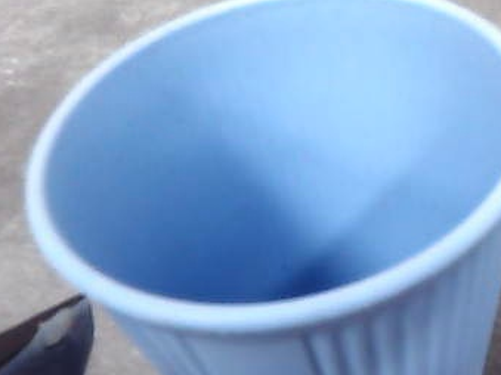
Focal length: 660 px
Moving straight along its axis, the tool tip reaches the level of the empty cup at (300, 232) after 0.036 m.
